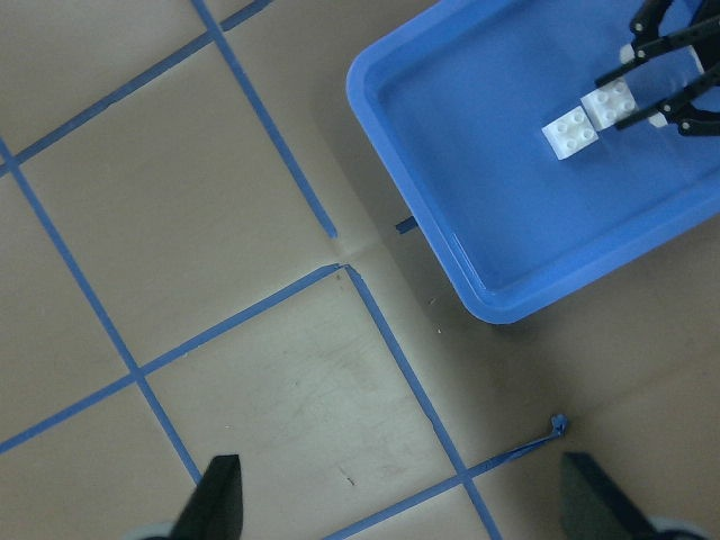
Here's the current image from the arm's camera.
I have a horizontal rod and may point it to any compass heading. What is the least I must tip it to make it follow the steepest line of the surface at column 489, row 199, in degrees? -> 0°
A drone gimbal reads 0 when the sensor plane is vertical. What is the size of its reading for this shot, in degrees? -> 83°
